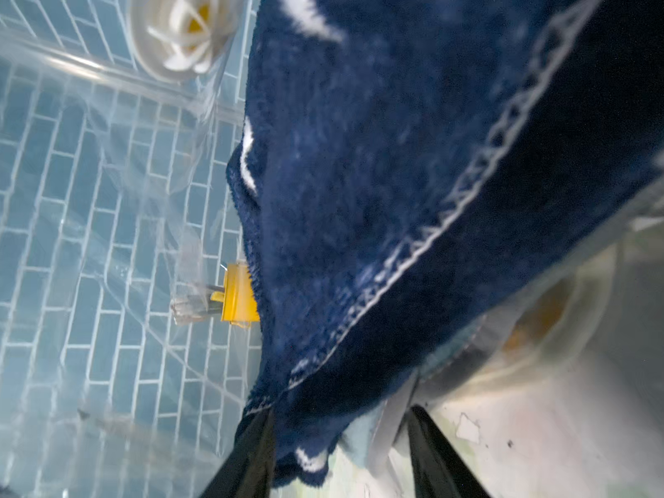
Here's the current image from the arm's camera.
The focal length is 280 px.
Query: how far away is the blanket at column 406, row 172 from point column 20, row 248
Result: about 0.73 m
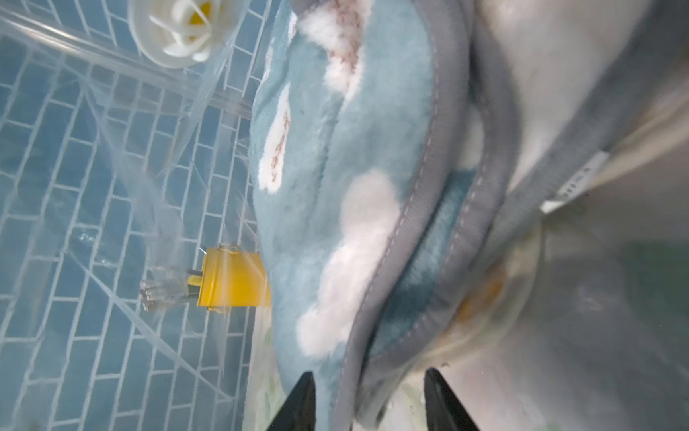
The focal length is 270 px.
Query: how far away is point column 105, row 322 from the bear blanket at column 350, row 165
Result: about 0.64 m
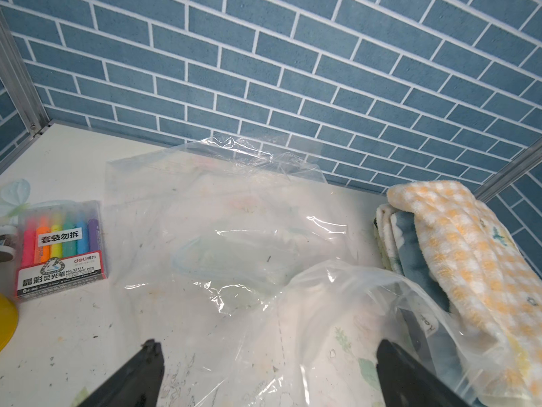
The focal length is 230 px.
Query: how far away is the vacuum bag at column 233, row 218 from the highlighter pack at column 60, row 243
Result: about 0.26 m
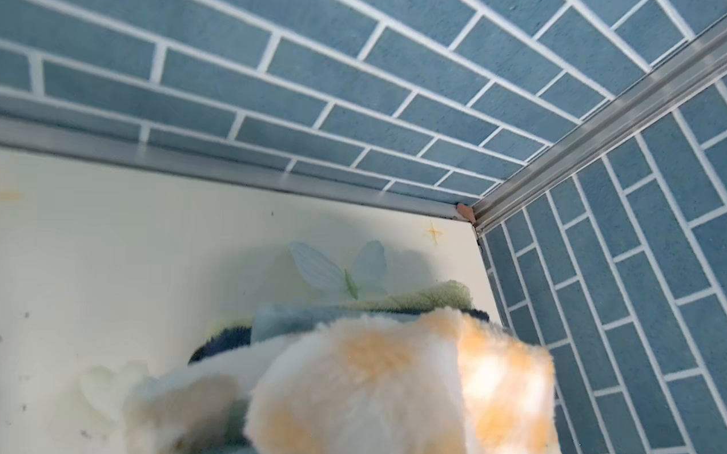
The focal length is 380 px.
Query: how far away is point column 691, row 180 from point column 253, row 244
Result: about 0.44 m
